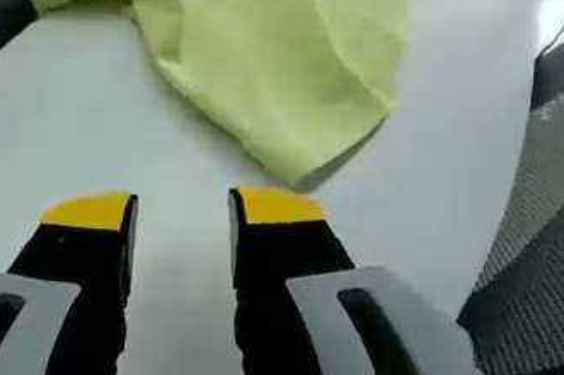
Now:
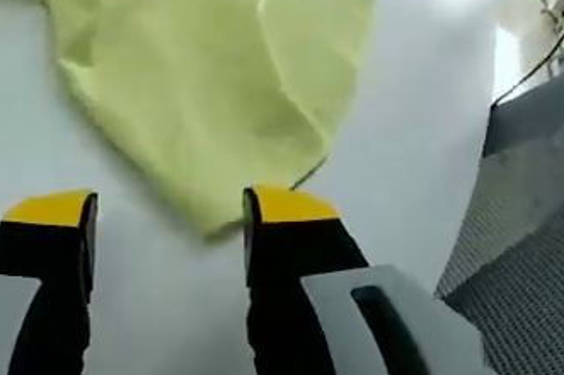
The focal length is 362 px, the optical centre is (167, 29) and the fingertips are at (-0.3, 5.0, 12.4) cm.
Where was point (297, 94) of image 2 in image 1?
[357, 67]
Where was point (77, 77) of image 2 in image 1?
[173, 73]
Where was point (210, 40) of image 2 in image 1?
[276, 30]
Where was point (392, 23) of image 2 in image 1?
out of view
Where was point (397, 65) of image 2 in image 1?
[442, 31]
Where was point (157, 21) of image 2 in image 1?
[230, 20]
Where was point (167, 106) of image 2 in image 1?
[247, 88]
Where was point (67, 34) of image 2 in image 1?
[158, 40]
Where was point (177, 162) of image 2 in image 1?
[265, 130]
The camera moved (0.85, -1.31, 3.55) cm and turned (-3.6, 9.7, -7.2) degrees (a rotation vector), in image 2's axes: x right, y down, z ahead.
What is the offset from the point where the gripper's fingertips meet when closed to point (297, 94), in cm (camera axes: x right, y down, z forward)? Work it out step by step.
Match in image 1: (357, 67)
Lens distortion: too large to triangulate
Estimated depth ~ 19.2 cm
Right of the camera ~ 7.3 cm
Down from the camera ~ 3.6 cm
Offset = (right, down, depth) - fingertips = (7.3, 3.6, 19.2) - (-0.3, 5.0, 12.4) = (7.6, -1.4, 6.8) cm
Between the fingers? no
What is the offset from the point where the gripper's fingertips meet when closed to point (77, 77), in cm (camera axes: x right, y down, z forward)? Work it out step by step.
Match in image 1: (173, 73)
Lens distortion: small
Corrected for the turn = (173, 73) rotated by (3.6, -9.7, 7.2) degrees = (107, 47)
Disparity in x = 107 - 77 = 30 px
Pixels from centre = 107 - 167 = -60 px
Depth = (focal length * move right - pixels from centre * move ahead) / disparity = (362 * 0.85 - (-60) * 3.55) / 30 = (307.7 - (-213)) / 30 = 520.7 / 30 = 17.4 cm
Right of the camera = (x - centre x) * depth / focal length = (77 - 167) * 17.4 / 362 = -4.3 cm
Down from the camera = (y - centre y) * depth / focal length = (77 - 29) * 17.4 / 362 = 2.3 cm
Offset = (right, down, depth) - fingertips = (-4.3, 2.3, 17.4) - (-0.3, 5.0, 12.4) = (-4.0, -2.7, 5.0) cm
Between the fingers? no
